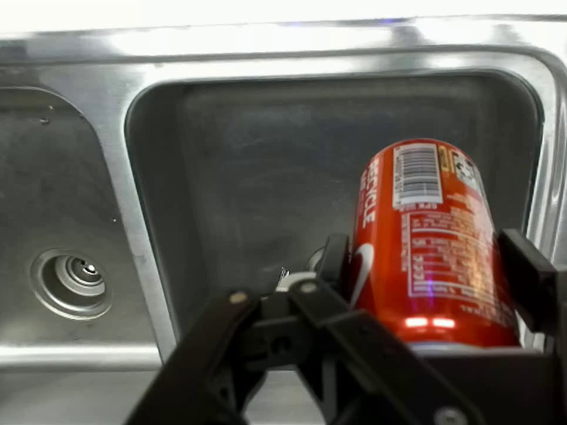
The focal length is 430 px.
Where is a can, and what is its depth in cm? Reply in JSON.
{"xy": [426, 282], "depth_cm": 12.5}
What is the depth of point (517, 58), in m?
0.335
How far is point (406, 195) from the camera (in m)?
0.153
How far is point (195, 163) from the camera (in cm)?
49.2
